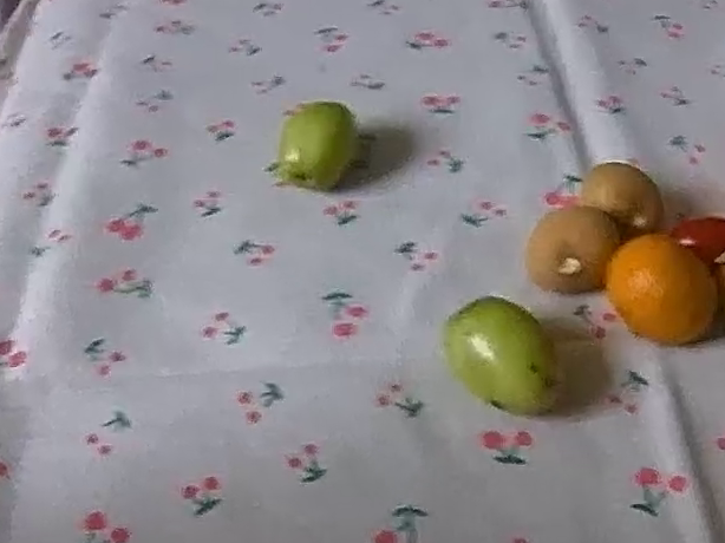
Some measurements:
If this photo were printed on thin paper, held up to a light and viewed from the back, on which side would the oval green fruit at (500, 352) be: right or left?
left

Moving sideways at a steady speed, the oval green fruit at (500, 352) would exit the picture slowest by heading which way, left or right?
left

